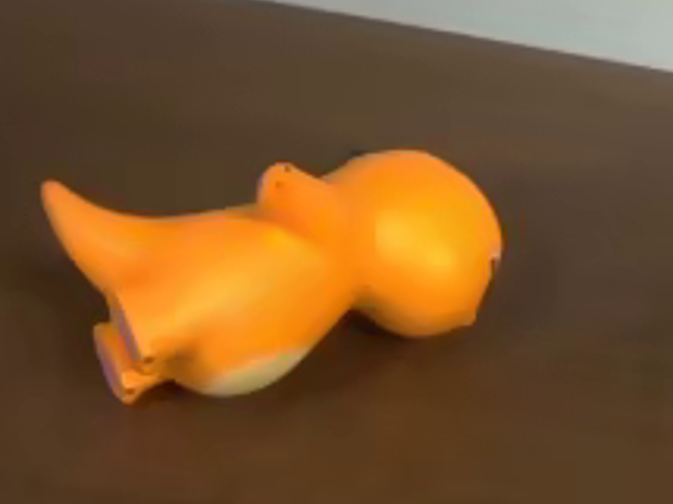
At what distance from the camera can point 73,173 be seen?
47.3 cm

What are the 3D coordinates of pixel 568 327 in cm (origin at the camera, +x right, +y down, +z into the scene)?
(9.0, 2.9, 38.7)

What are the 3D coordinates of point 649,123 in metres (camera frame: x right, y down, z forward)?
(0.170, -0.070, 0.534)

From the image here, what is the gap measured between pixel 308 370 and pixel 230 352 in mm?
47

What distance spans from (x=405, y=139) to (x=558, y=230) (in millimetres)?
101

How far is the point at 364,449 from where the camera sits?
13.24 inches

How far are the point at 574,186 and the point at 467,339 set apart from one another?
0.431ft

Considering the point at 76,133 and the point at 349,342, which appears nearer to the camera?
the point at 349,342

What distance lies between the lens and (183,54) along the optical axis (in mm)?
580

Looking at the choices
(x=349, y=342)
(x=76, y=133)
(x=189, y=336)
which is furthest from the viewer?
(x=76, y=133)

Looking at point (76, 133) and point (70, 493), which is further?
point (76, 133)

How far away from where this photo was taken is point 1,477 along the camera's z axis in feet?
1.08

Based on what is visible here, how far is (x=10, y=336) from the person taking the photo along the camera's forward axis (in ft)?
1.25

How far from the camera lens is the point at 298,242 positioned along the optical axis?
0.34 metres

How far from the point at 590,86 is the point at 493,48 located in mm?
68

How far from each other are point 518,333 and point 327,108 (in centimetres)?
19.6

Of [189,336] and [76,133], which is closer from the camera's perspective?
[189,336]

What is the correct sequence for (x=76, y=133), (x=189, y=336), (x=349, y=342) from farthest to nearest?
(x=76, y=133) → (x=349, y=342) → (x=189, y=336)

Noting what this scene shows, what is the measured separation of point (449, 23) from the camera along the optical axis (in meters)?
0.62

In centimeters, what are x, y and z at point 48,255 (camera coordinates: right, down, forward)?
(-10.5, 0.1, 42.2)

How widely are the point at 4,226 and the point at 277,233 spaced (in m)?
0.15

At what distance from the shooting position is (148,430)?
344 millimetres

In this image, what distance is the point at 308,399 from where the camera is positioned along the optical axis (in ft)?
1.17
